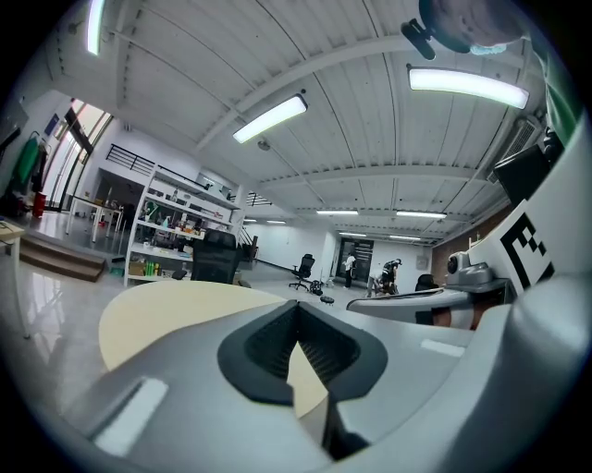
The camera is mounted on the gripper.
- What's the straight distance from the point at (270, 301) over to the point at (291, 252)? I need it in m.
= 4.71
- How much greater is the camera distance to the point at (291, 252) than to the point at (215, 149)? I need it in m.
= 3.07
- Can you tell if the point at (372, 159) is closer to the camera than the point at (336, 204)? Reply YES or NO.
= YES
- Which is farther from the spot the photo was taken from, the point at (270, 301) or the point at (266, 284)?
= point at (266, 284)
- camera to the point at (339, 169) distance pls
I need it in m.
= 2.56
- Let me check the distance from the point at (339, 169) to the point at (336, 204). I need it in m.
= 1.81
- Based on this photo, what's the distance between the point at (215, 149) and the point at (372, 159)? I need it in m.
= 3.13
